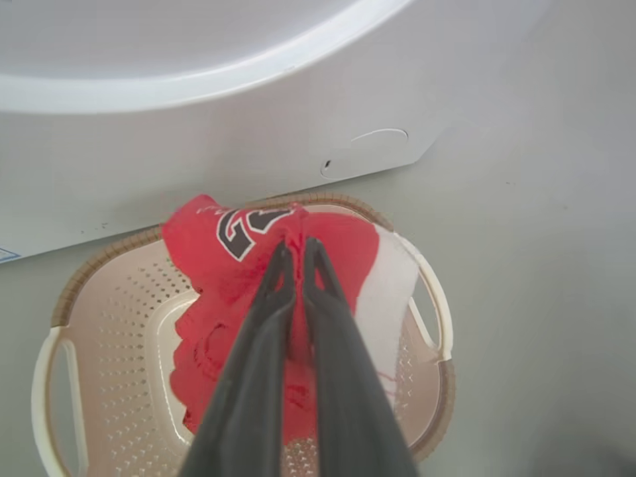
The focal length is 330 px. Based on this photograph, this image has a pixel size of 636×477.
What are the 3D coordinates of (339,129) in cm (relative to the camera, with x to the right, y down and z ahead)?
(2.1, -11.2, 33.2)

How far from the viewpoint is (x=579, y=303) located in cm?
48.8

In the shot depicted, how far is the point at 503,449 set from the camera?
40.6 cm

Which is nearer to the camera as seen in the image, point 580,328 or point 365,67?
point 365,67

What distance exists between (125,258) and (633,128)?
0.904 metres

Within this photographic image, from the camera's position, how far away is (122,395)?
31.0cm

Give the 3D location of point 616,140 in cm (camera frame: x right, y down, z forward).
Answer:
(57.2, -18.9, 61.8)

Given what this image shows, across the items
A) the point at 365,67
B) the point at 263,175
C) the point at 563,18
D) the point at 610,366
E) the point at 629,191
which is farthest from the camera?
the point at 563,18

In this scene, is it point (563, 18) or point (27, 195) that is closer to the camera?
point (27, 195)

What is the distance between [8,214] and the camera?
0.285m

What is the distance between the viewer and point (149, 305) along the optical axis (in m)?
0.371

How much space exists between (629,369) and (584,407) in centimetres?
9.8

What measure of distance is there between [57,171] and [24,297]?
23.6 centimetres

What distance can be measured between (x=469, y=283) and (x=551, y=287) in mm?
131

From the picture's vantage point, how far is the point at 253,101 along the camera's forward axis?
0.828 ft

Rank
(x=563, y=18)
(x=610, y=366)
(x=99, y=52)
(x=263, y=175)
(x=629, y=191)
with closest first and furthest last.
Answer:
(x=99, y=52), (x=263, y=175), (x=610, y=366), (x=629, y=191), (x=563, y=18)

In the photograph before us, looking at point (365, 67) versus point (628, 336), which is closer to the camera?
point (365, 67)

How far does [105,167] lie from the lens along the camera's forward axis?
0.269 m

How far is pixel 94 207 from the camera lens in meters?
0.319

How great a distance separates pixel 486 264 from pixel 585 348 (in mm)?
176

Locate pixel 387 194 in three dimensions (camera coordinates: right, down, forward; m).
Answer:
(0.106, -0.068, 0.505)

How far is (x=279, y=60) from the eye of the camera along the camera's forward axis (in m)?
0.237

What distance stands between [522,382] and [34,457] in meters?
0.591
